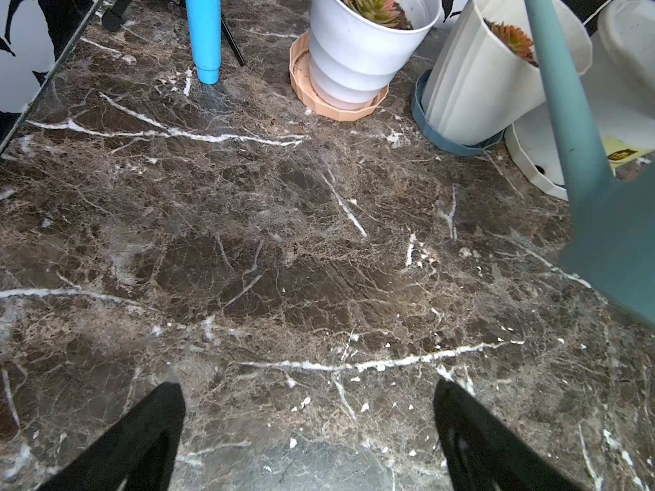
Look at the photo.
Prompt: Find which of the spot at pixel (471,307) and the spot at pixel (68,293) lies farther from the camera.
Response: the spot at pixel (471,307)

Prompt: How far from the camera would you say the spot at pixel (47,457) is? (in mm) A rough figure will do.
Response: 187 mm or so.

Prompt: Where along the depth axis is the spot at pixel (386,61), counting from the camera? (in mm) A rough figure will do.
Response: It's 277 mm away.

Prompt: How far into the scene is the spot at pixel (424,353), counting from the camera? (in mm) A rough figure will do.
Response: It's 286 mm away.

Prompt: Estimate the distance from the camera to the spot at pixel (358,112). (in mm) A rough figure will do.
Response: Depth: 343 mm.

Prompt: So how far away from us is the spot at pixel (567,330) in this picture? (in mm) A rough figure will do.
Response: It's roughly 339 mm from the lens.

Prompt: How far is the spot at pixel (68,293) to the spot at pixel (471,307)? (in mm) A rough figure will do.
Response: Roughly 390 mm in a straight line.

